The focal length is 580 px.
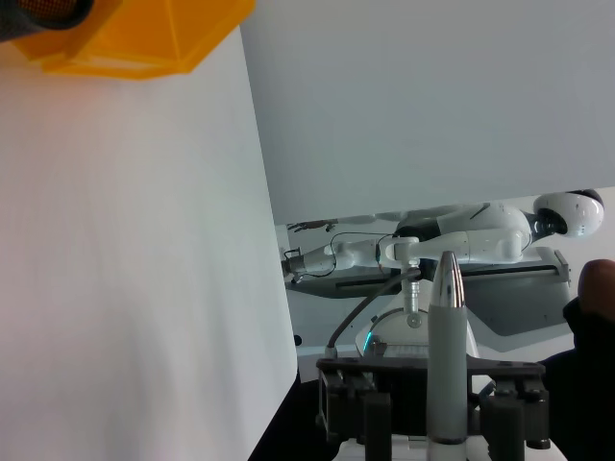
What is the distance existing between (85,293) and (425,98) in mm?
511

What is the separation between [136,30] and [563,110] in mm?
512

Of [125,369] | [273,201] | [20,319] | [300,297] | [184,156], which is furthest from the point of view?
[300,297]

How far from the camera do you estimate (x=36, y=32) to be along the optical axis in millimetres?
232

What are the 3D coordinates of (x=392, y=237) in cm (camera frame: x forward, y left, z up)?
(191.1, -30.0, -1.5)

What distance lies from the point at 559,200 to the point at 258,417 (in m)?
1.647

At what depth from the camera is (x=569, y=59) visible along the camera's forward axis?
0.684 meters

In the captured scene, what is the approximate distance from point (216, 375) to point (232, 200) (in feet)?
0.628

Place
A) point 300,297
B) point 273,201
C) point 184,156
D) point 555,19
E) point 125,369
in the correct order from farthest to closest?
1. point 300,297
2. point 273,201
3. point 555,19
4. point 184,156
5. point 125,369

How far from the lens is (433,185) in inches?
30.48

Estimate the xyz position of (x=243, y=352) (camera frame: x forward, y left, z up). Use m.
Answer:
(0.630, 0.061, -0.129)

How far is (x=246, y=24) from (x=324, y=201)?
257 mm

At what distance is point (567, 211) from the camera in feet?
6.441

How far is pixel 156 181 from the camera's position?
19.38 inches

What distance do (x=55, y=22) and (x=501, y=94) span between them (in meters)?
0.596

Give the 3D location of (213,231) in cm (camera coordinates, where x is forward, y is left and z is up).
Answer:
(59.1, 8.8, 0.1)

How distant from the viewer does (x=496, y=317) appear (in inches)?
77.26

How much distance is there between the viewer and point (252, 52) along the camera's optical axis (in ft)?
2.583

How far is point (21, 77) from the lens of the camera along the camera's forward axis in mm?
355

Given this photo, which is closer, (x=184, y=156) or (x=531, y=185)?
(x=184, y=156)

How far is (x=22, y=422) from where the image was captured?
1.067 feet

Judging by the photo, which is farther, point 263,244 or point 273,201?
point 273,201

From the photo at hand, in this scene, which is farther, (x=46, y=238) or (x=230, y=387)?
(x=230, y=387)
